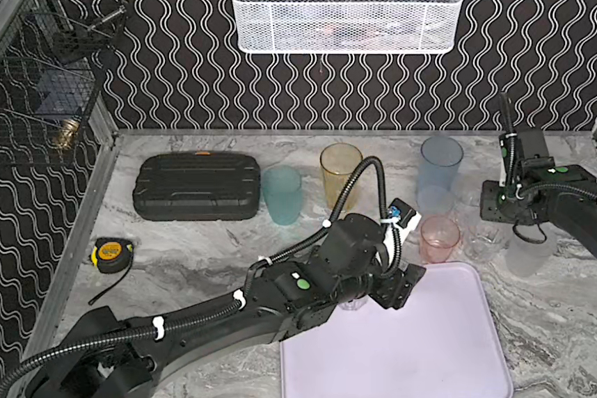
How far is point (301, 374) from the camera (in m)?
0.88
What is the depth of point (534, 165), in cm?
74.6
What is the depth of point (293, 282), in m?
0.61
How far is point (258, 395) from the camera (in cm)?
85.7
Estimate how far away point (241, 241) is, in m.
1.05
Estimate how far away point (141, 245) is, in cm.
103.8
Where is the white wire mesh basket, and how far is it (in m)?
(367, 18), 0.622 m
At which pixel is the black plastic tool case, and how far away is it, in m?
(170, 186), 1.040 m
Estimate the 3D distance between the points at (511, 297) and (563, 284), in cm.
10.6
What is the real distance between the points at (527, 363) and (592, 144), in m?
0.60
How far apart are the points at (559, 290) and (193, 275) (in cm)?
69.2
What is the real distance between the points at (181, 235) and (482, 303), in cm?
60.7
